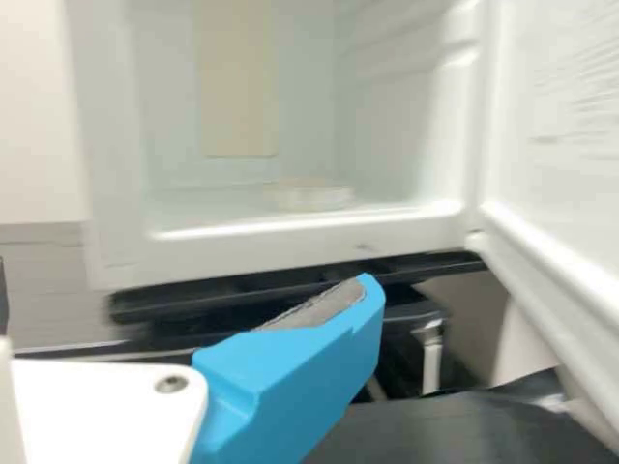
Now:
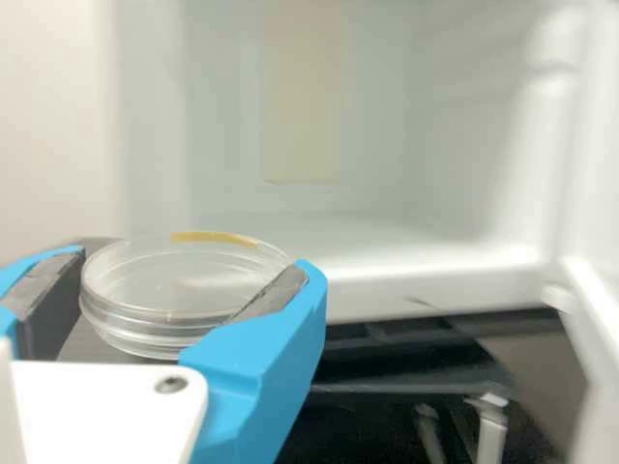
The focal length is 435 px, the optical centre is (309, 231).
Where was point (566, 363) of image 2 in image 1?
[486, 296]
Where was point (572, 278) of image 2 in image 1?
[486, 221]
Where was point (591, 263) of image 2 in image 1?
[501, 206]
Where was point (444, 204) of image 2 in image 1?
[372, 176]
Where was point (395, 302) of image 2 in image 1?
[346, 251]
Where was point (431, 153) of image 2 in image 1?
[357, 132]
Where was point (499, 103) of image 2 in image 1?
[416, 81]
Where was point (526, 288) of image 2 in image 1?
[451, 233]
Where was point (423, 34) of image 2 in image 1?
[342, 24]
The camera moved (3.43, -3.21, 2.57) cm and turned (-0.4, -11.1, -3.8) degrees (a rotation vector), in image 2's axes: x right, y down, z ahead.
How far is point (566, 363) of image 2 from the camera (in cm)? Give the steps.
In image 1: (486, 296)
Lens distortion: small
Corrected for the turn = (486, 296) rotated by (0.4, 11.1, 3.8) degrees = (588, 315)
Shift in y = 315 - 363 = -48 px
Pixels from centre = 315 - 231 = 84 px
Depth = (focal length × move down - pixels from centre × move ahead) / shift = (435 × (-3.21) - 84 × 2.57) / (-48) = (-1396.35 - 215.88) / (-48) = -1612.23 / (-48) = 33.6 cm
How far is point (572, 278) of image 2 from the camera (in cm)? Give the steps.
In image 1: (486, 221)
Lens distortion: small
Corrected for the turn = (486, 221) rotated by (0.4, 11.1, 3.8) degrees = (594, 233)
Shift in y = 233 - 278 = -45 px
Pixels from centre = 233 - 231 = 2 px
Depth = (focal length × move down - pixels from centre × move ahead) / shift = (435 × (-3.21) - 2 × 2.57) / (-45) = (-1396.35 - 5.14) / (-45) = -1401.49 / (-45) = 31.1 cm
